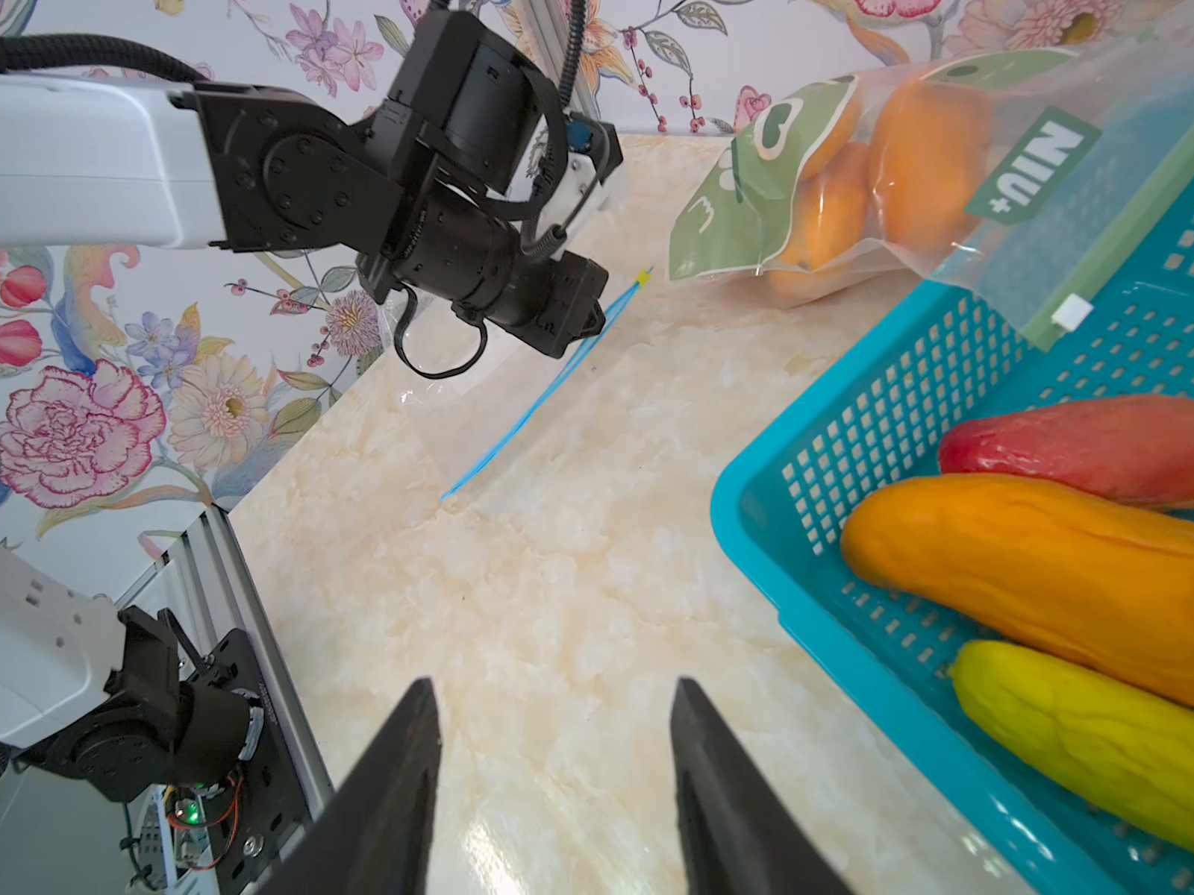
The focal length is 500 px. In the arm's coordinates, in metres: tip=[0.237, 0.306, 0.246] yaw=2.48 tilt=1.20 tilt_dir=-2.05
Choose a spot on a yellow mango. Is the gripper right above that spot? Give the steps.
Yellow mango: at (1134, 752)
Spot straight below the gripper: (747, 820)
Offset right in the image ~ 0.148 m
Offset up in the image ~ 0.013 m
Image right, in the arm's axes = (cos(yaw), sin(yaw)) = (cos(2.48), sin(2.48)) = (-0.789, 0.614)
Image up, in the arm's axes = (-sin(yaw), cos(yaw)) = (-0.614, -0.789)
Move = offset right * image right + offset up * image up = 0.148 * (-0.789, 0.614) + 0.013 * (-0.614, -0.789) = (-0.125, 0.081) m
Target = tip + move = (0.237, 0.306) + (-0.125, 0.081) = (0.112, 0.387) m
Length of the move = sqrt((-0.125)**2 + 0.081**2) = 0.149 m
Lined up (within 0.02 m)? 0.149 >= 0.02, so no
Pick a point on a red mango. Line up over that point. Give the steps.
Red mango: at (1109, 448)
Spot straight below the gripper: (747, 820)
Offset right in the image ~ 0.200 m
Offset up in the image ~ 0.124 m
Image right, in the arm's axes = (cos(yaw), sin(yaw)) = (cos(2.48), sin(2.48)) = (-0.789, 0.614)
Image up, in the arm's axes = (-sin(yaw), cos(yaw)) = (-0.614, -0.789)
Move = offset right * image right + offset up * image up = 0.200 * (-0.789, 0.614) + 0.124 * (-0.614, -0.789) = (-0.234, 0.025) m
Target = tip + move = (0.237, 0.306) + (-0.234, 0.025) = (0.003, 0.331) m
Length of the move = sqrt((-0.234)**2 + 0.025**2) = 0.235 m
Lined up before the move (within 0.02 m)? 0.235 >= 0.02, so no
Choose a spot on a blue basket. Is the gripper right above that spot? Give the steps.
Blue basket: at (754, 497)
Spot straight below the gripper: (747, 820)
Offset right in the image ~ 0.043 m
Offset up in the image ~ 0.114 m
Image right, in the arm's axes = (cos(yaw), sin(yaw)) = (cos(2.48), sin(2.48)) = (-0.789, 0.614)
Image up, in the arm's axes = (-sin(yaw), cos(yaw)) = (-0.614, -0.789)
Move = offset right * image right + offset up * image up = 0.043 * (-0.789, 0.614) + 0.114 * (-0.614, -0.789) = (-0.104, -0.064) m
Target = tip + move = (0.237, 0.306) + (-0.104, -0.064) = (0.133, 0.242) m
Length of the move = sqrt((-0.104)**2 + (-0.064)**2) = 0.122 m
Lined up (within 0.02 m)? 0.122 >= 0.02, so no
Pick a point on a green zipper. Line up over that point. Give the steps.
Green zipper: at (1155, 211)
Spot straight below the gripper: (747, 820)
Offset right in the image ~ 0.226 m
Offset up in the image ~ 0.181 m
Image right, in the arm's axes = (cos(yaw), sin(yaw)) = (cos(2.48), sin(2.48)) = (-0.789, 0.614)
Image up, in the arm's axes = (-sin(yaw), cos(yaw)) = (-0.614, -0.789)
Move = offset right * image right + offset up * image up = 0.226 * (-0.789, 0.614) + 0.181 * (-0.614, -0.789) = (-0.289, -0.004) m
Target = tip + move = (0.237, 0.306) + (-0.289, -0.004) = (-0.052, 0.302) m
Length of the move = sqrt((-0.289)**2 + (-0.004)**2) = 0.289 m
Lined up before the move (within 0.02 m)? 0.289 >= 0.02, so no
